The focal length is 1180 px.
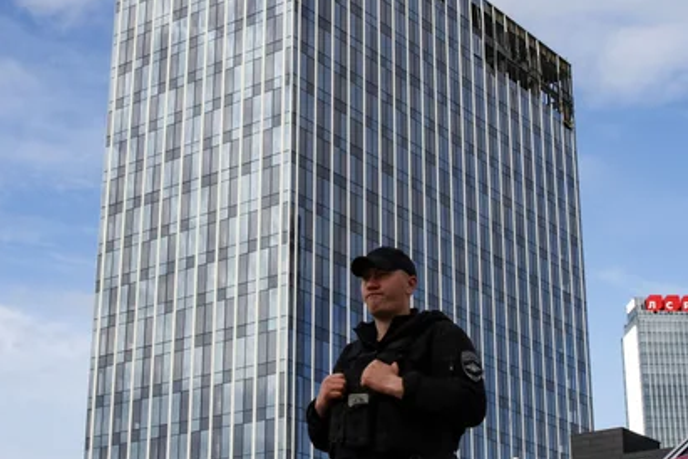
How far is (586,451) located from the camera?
101 ft

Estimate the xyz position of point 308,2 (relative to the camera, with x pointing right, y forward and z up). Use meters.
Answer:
(-1.93, 64.78, 12.47)

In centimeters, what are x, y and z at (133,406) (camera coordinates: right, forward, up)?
(-1147, 6460, -960)

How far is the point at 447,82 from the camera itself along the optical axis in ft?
249

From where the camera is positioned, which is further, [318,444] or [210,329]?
[210,329]

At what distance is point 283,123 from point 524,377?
26003 millimetres

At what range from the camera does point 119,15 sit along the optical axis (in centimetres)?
7343

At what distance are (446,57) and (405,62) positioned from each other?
17.4 feet

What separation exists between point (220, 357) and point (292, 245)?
701 cm

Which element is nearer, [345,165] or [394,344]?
[394,344]

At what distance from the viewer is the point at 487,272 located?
75221mm

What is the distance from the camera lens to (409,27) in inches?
2880

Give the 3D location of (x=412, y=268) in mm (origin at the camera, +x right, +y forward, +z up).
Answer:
(250, 4290, -143)

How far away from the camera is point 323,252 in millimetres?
61468

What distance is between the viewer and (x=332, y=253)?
6202 cm

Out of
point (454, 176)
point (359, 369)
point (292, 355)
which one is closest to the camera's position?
point (359, 369)

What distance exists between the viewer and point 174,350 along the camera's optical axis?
63.6 m

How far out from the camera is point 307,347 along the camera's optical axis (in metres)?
59.0

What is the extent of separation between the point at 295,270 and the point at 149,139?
14965 millimetres

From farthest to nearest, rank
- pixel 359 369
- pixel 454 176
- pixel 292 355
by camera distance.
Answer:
pixel 454 176
pixel 292 355
pixel 359 369

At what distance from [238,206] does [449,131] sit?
58.9ft

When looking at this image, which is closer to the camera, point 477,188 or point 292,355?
point 292,355

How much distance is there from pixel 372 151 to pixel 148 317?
15630 millimetres
